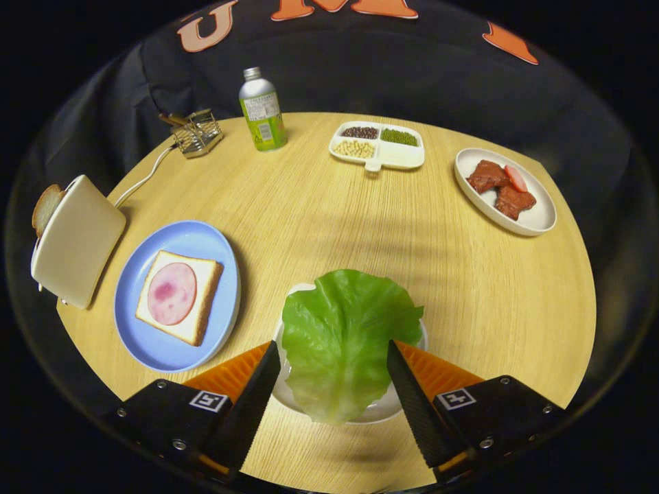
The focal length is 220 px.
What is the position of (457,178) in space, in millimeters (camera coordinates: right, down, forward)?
(189, -120, 283)

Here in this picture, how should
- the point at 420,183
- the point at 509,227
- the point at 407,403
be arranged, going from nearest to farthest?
1. the point at 407,403
2. the point at 509,227
3. the point at 420,183

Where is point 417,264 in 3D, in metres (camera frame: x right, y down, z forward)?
(0.098, 0.022, 0.236)

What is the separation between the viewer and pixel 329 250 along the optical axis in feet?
0.839

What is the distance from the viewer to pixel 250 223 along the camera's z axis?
0.948 feet

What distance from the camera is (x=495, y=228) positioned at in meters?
0.249

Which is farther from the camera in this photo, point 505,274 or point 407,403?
point 505,274

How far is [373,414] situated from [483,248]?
0.811 feet

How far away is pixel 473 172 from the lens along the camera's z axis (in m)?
0.285

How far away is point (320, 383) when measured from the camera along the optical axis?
0.122m

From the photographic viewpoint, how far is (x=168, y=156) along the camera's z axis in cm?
46.0

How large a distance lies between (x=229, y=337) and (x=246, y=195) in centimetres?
23.3

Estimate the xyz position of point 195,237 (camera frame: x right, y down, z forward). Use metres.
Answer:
(-0.175, -0.017, 0.257)

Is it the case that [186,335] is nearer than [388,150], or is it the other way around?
[186,335]

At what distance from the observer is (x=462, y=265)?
228 millimetres

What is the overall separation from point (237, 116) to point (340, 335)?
931 millimetres

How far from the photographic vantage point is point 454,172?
1.016 feet

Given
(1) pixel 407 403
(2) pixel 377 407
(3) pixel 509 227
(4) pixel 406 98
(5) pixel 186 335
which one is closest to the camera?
(1) pixel 407 403

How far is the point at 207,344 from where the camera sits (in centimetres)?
18.8

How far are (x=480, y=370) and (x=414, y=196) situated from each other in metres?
0.262

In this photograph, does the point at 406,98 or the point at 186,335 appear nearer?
the point at 186,335

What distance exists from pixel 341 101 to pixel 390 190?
43.9 cm

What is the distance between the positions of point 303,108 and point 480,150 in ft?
1.716
